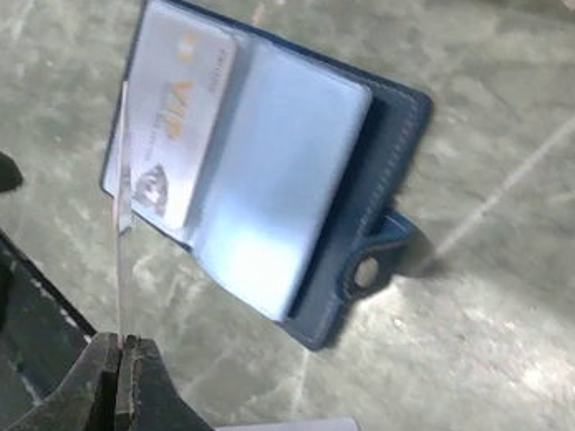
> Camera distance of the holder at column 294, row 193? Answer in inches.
Roughly 10.9 in.
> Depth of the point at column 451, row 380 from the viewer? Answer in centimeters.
Looks like 25.2 cm.
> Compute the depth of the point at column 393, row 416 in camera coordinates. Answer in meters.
Approximately 0.267 m.
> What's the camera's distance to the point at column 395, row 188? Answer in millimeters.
Depth: 264 mm.
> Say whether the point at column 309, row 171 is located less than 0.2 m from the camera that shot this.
Nope
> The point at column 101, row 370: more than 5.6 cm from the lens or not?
Yep
